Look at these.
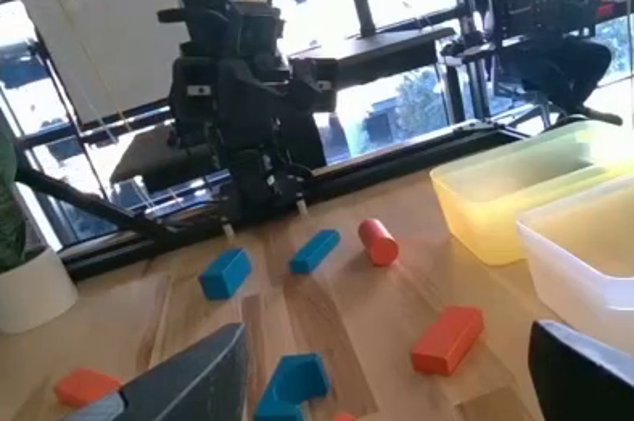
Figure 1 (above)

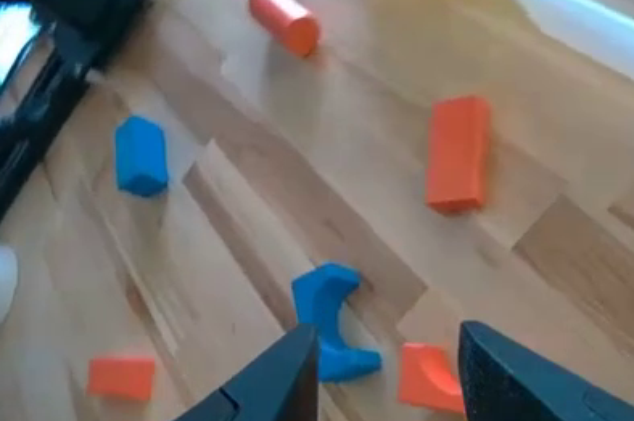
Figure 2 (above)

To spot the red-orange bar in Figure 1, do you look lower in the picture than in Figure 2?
yes
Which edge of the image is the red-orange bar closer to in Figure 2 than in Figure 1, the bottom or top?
top
